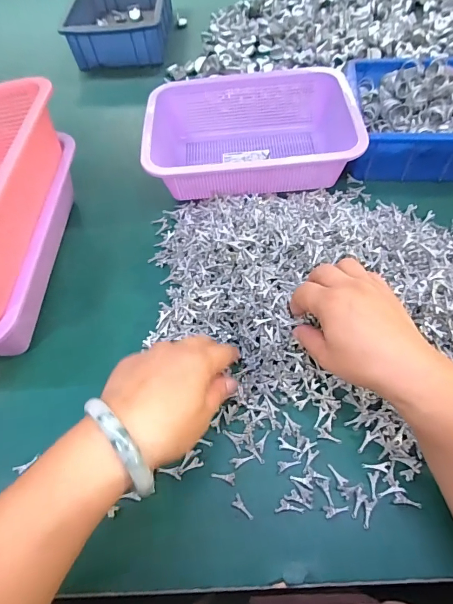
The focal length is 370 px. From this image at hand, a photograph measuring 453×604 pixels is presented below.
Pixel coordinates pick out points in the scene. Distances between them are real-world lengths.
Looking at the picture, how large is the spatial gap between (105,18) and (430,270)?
808 millimetres

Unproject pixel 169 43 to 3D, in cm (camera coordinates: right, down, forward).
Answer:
(-11.2, -50.5, 71.6)

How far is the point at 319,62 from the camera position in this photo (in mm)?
565

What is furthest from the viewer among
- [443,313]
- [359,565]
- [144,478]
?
[443,313]

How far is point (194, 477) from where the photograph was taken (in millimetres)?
312

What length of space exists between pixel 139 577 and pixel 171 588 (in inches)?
1.00

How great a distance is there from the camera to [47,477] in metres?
0.208

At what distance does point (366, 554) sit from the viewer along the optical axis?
280 millimetres

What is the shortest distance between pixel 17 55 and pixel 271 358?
29.79 inches

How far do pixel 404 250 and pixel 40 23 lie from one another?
866 millimetres

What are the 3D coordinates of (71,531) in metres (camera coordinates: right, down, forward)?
(-0.084, 0.124, 0.199)

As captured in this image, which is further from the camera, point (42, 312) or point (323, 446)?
point (42, 312)

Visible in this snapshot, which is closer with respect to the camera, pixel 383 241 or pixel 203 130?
pixel 383 241

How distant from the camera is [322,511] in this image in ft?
0.965

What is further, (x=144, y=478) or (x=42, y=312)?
(x=42, y=312)

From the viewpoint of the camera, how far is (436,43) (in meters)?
0.604

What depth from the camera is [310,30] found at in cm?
65.5

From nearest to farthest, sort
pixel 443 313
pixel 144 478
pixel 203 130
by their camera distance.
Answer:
pixel 144 478 < pixel 443 313 < pixel 203 130

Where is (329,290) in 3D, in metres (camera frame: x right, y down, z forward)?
(0.077, -0.009, 0.276)

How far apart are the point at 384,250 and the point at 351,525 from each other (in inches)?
9.67

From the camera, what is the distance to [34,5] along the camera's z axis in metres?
0.792

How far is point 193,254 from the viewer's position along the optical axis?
0.404 metres

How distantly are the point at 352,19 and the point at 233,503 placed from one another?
80.8 centimetres
